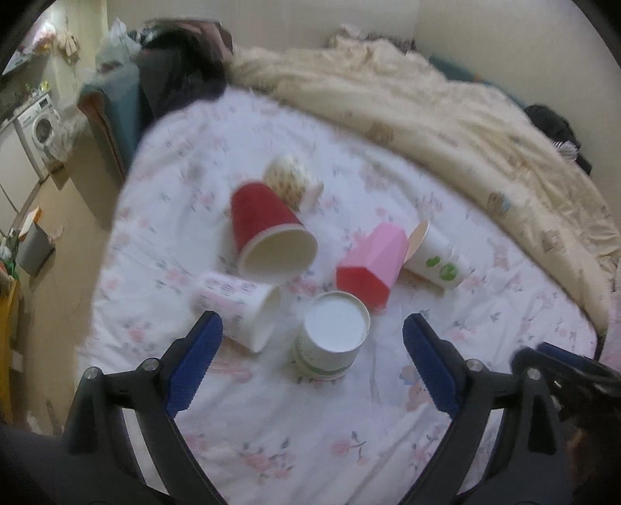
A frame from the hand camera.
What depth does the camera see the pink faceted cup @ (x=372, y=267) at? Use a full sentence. The pink faceted cup @ (x=372, y=267) appears at a camera distance of 22.9 centimetres.
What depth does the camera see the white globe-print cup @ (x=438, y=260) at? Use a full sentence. The white globe-print cup @ (x=438, y=260) appears at a camera distance of 26.0 centimetres.
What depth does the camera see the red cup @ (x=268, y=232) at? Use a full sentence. The red cup @ (x=268, y=232) appears at a camera distance of 21.5 centimetres.
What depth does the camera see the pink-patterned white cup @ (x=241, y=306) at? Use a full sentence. The pink-patterned white cup @ (x=241, y=306) appears at a camera distance of 18.9 centimetres.
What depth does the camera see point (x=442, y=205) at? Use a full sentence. Point (x=442, y=205) appears at a camera distance of 37.4 centimetres.
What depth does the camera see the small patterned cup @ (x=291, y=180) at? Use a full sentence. The small patterned cup @ (x=291, y=180) appears at a camera distance of 32.2 centimetres.
